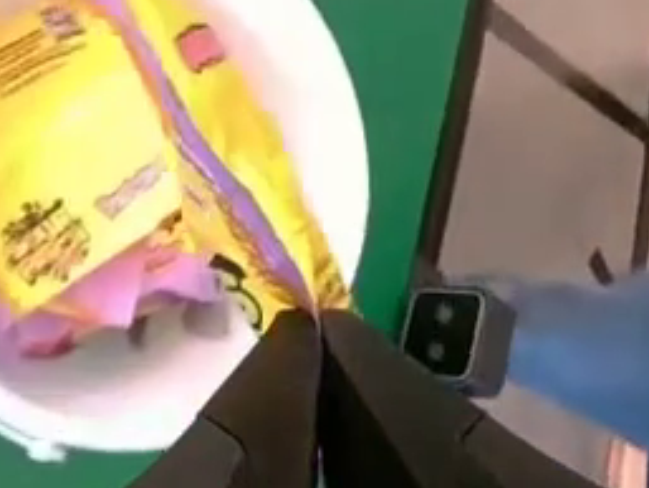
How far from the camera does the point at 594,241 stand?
1.997 m

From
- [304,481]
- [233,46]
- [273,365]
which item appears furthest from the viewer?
[233,46]

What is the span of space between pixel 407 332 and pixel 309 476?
13.86 inches

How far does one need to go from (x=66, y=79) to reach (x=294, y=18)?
7.1cm

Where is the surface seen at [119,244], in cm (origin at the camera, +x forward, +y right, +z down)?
(22.3, -5.7, 0.0)

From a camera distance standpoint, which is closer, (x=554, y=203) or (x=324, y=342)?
(x=324, y=342)

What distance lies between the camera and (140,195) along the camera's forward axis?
0.757 ft

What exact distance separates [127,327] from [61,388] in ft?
0.133

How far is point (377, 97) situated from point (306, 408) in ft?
1.178

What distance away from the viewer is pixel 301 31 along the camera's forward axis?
0.820 feet

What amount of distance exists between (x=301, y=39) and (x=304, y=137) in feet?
0.103

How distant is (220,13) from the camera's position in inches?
9.87

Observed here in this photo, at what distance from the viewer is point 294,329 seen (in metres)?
0.098

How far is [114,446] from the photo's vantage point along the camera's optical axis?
0.197m

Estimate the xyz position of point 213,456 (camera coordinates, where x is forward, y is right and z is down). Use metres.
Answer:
(0.066, -0.009, 0.017)

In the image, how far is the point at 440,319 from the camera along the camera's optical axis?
40.3 cm

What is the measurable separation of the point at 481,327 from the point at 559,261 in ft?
5.215

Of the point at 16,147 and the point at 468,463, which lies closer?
the point at 468,463

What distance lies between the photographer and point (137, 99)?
237 millimetres

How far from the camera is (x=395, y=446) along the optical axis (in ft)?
0.232

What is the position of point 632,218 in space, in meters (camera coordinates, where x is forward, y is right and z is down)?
(2.101, 0.756, -0.065)

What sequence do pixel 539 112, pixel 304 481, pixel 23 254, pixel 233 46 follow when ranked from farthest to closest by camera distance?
pixel 539 112 → pixel 233 46 → pixel 23 254 → pixel 304 481
